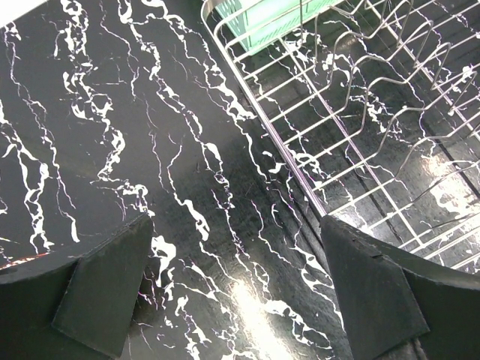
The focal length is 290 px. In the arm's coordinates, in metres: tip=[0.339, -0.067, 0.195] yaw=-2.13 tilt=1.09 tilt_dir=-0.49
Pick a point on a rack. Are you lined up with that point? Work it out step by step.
Rack: at (364, 95)
Going straight down, the gripper lands at: (260, 235)
Gap right in the picture ≈ 0.123 m
Gap up in the picture ≈ 0.163 m
Picture right, in the arm's axes = (cos(yaw), sin(yaw)) = (cos(-2.13), sin(-2.13)) = (-0.531, -0.848)
Picture up, in the arm's axes = (-sin(yaw), cos(yaw)) = (0.848, -0.531)
Move = gap right * picture right + gap up * picture up = 0.123 * (-0.531, -0.848) + 0.163 * (0.848, -0.531) = (0.073, -0.191) m
New position = tip + move = (0.339, -0.067) + (0.073, -0.191) = (0.412, -0.258) m
Distance to move = sqrt(0.073^2 + (-0.191)^2) = 0.204 m
Lined up (within 0.02 m)? 0.204 >= 0.02, so no
